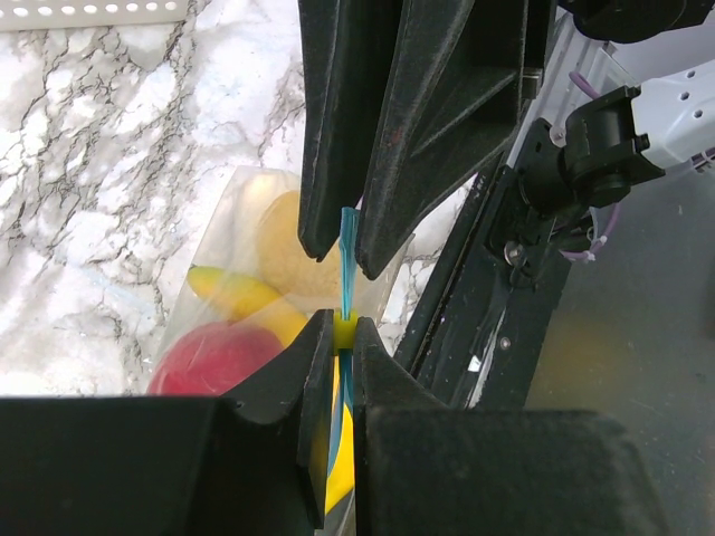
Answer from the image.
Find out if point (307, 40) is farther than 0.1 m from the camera yes
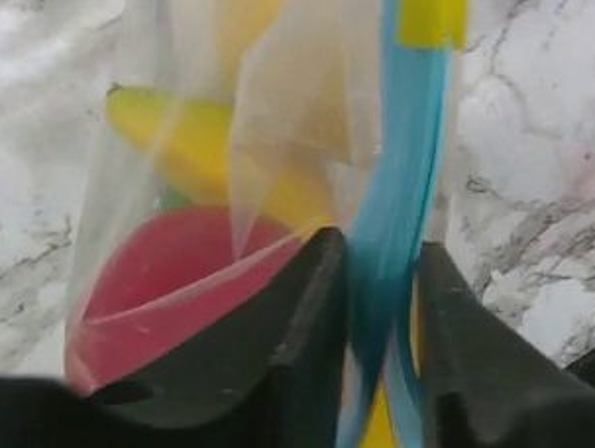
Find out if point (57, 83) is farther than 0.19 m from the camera yes
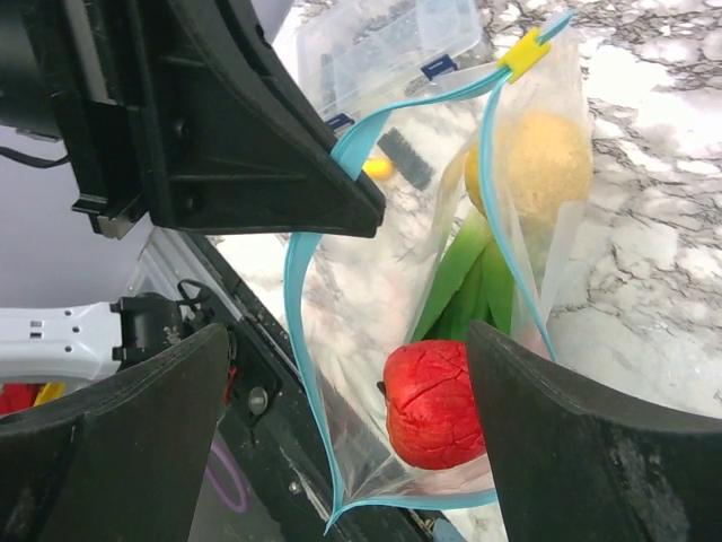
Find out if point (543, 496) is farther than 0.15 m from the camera no
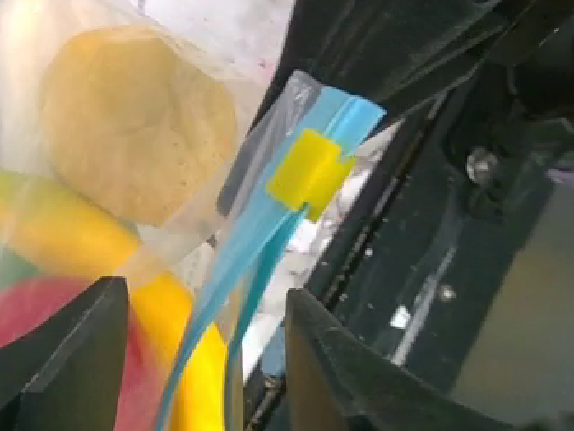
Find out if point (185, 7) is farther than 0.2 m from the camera yes
